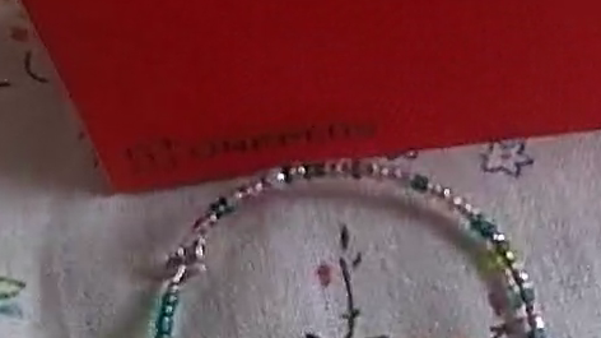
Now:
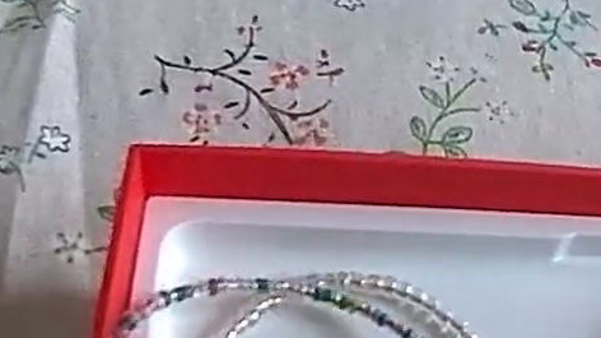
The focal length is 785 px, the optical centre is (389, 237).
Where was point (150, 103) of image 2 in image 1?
out of view
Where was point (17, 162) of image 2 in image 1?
out of view
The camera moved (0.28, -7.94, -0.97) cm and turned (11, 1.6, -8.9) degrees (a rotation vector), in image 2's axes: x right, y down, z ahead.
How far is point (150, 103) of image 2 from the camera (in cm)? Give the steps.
In image 1: out of view, so can't triangulate
Depth: about 21.1 cm
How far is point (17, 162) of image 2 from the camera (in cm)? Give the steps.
In image 1: out of view, so can't triangulate
Depth: about 19.0 cm
